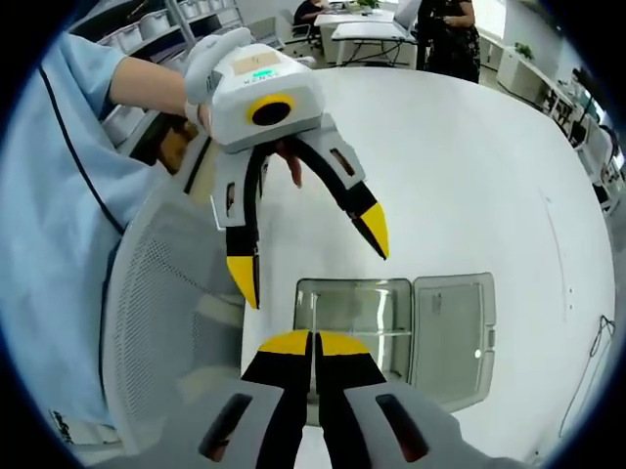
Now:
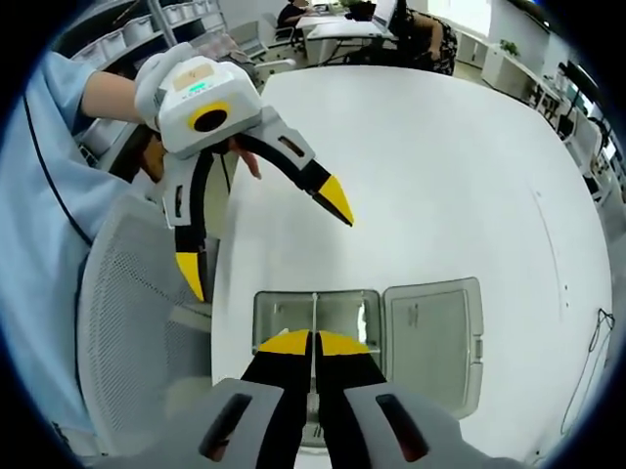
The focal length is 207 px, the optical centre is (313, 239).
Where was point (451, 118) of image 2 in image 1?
[470, 124]
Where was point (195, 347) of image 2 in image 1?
[222, 335]
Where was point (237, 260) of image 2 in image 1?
[272, 250]
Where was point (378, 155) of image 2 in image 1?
[404, 158]
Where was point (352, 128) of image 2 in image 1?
[380, 130]
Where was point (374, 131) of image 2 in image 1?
[400, 134]
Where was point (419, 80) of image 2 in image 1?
[439, 85]
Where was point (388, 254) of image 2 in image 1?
[415, 249]
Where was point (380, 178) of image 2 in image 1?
[406, 179]
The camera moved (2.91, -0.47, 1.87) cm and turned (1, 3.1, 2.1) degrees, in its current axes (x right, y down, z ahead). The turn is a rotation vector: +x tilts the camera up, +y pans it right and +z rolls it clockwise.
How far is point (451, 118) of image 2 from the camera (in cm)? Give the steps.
Same point in image 1: (470, 124)
Lens distortion: too large to triangulate
Estimated depth ~ 31.2 cm
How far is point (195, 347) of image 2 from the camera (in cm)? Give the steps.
Same point in image 1: (222, 335)
Lens distortion: too large to triangulate
Estimated depth ~ 24.1 cm
